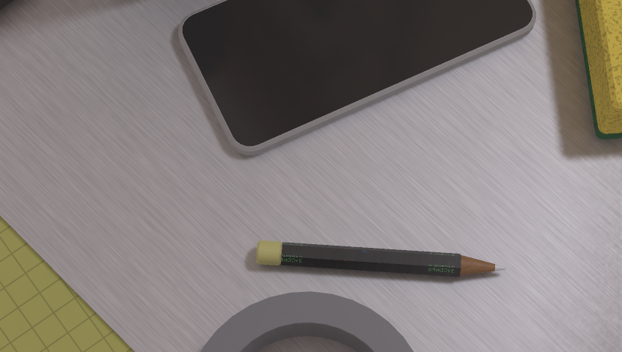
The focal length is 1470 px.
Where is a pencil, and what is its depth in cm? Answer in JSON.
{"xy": [370, 259], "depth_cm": 64.6}
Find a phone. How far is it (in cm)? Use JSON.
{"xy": [331, 56], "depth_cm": 68.1}
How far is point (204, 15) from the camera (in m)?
0.688
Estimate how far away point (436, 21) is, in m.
0.688
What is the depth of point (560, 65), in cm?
69.0
